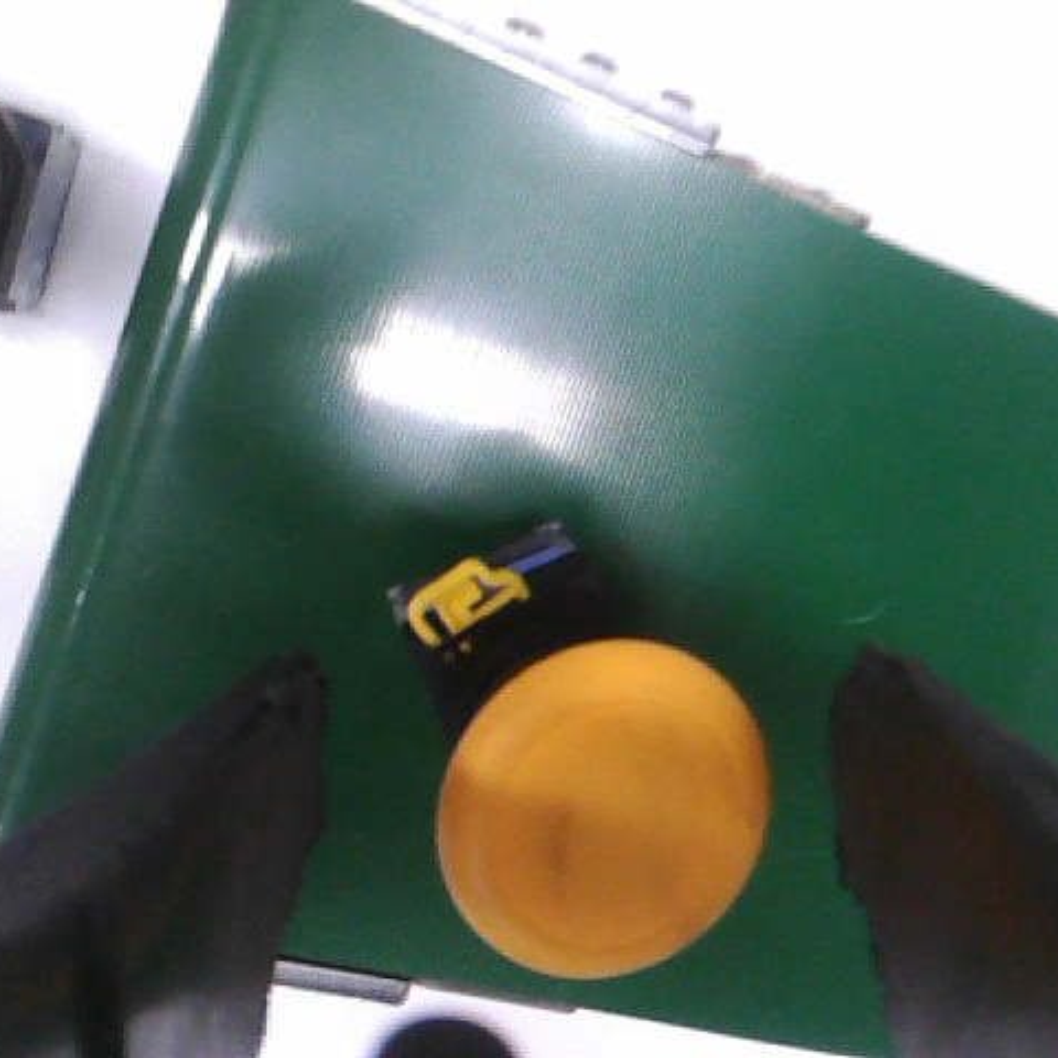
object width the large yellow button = 45 millimetres
